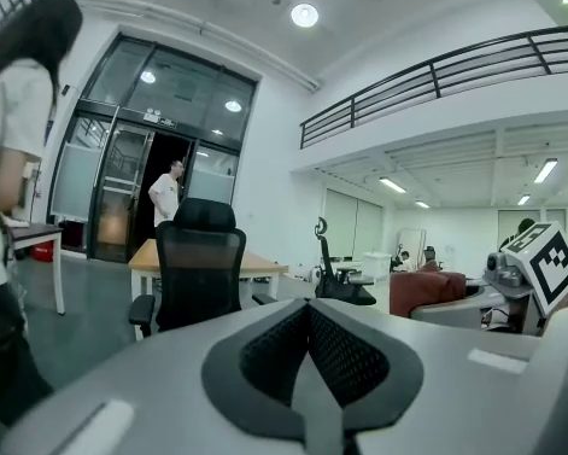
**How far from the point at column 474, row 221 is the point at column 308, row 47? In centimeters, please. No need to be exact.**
650

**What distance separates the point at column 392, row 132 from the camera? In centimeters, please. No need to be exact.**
206

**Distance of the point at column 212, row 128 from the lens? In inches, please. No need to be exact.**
133

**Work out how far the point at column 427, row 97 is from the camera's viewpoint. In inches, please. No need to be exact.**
67

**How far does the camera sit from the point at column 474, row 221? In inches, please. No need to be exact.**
149

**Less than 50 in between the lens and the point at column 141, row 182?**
no

